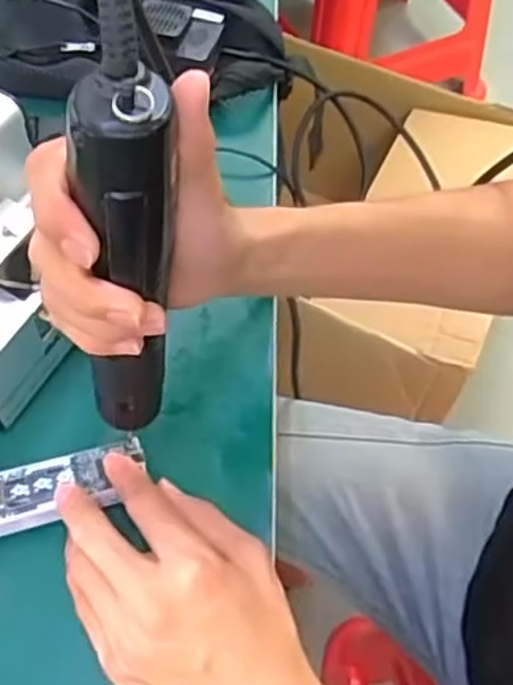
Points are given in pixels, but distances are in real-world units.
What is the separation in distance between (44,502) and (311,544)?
304 millimetres

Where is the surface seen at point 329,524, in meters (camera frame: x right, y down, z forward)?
(0.055, 0.139, 0.662)

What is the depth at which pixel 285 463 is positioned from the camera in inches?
26.37

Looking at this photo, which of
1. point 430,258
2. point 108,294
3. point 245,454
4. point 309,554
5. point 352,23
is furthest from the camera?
point 352,23

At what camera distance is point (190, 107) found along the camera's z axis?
25.5cm

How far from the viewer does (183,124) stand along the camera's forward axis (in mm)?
258

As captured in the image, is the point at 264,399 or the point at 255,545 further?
the point at 264,399

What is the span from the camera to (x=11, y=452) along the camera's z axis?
46.3 centimetres

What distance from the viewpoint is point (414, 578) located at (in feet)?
2.058

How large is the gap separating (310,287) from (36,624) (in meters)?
0.226

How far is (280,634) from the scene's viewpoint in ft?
1.295

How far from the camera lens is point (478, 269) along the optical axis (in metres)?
0.407

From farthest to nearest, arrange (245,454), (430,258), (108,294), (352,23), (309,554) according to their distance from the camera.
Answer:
(352,23), (309,554), (245,454), (430,258), (108,294)

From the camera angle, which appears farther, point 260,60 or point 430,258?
point 260,60

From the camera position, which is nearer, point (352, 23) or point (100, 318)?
point (100, 318)

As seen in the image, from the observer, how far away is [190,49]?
1.906ft

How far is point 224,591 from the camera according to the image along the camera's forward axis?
1.231 ft

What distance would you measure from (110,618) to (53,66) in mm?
413

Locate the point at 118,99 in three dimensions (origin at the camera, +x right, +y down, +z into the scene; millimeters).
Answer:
(-44, -77, 236)

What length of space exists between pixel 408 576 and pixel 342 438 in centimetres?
10.9

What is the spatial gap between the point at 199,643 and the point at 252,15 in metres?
0.471

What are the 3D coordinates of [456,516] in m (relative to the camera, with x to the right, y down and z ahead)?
(0.146, 0.124, 0.628)
